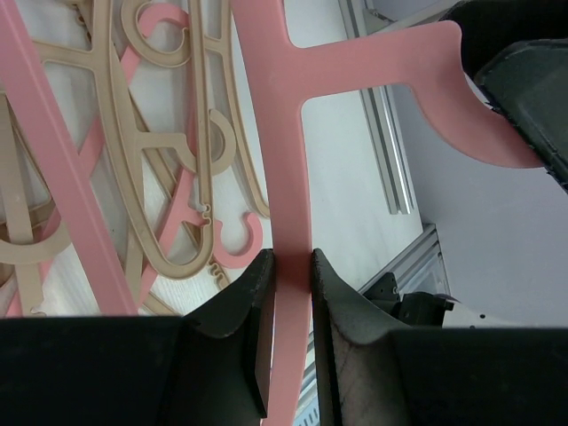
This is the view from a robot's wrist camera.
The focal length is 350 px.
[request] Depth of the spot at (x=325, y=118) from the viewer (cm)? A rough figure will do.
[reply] 56 centimeters
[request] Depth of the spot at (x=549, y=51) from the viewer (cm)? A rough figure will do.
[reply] 9 centimeters
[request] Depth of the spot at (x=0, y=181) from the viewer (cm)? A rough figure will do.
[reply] 27 centimeters
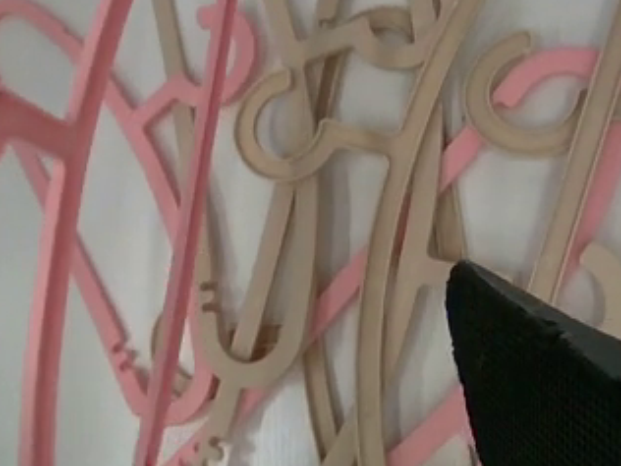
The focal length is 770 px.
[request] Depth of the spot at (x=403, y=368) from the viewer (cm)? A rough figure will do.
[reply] 49 centimeters
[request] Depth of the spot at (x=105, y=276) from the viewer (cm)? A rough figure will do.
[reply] 58 centimeters
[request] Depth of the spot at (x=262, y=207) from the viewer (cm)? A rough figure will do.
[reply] 54 centimeters
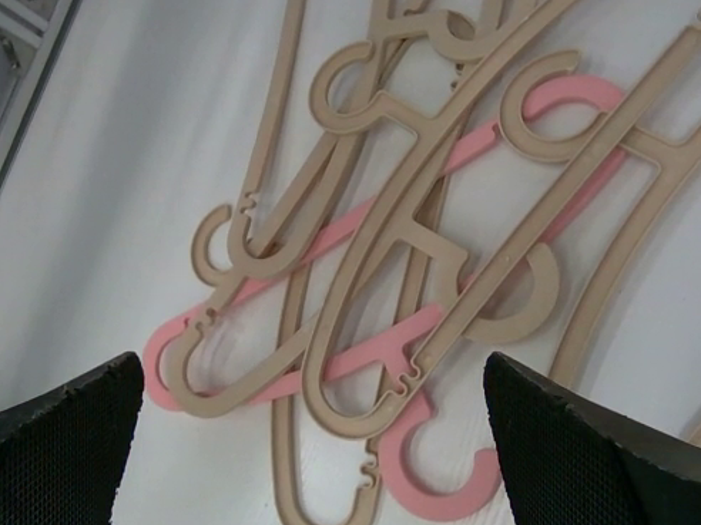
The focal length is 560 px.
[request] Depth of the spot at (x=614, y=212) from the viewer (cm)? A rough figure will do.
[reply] 36 centimeters
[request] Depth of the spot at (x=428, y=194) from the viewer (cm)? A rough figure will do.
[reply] 41 centimeters
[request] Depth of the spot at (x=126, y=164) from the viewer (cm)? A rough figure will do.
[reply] 59 centimeters
